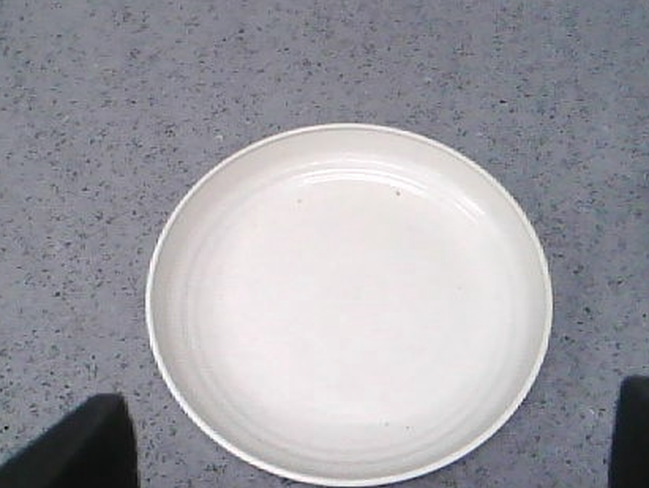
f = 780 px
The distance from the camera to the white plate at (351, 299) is 39.9 centimetres.
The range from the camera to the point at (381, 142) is 43.3 centimetres.
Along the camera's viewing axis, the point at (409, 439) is 35.6 centimetres out.
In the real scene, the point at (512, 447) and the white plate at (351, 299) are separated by 10.6 centimetres, point to point.
